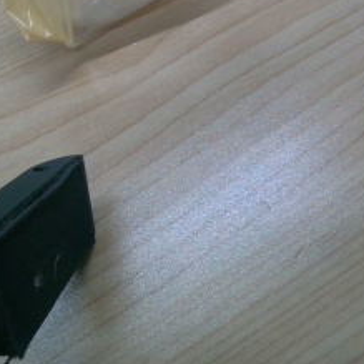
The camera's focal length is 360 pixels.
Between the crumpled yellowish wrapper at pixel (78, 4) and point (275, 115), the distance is 3 inches.
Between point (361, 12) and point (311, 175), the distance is 3 inches.
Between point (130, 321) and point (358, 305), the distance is 2 inches.
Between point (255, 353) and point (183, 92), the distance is 3 inches.
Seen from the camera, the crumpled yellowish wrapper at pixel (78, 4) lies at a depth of 4 inches.
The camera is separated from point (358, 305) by 3 inches.
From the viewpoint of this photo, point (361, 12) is 5 inches away.
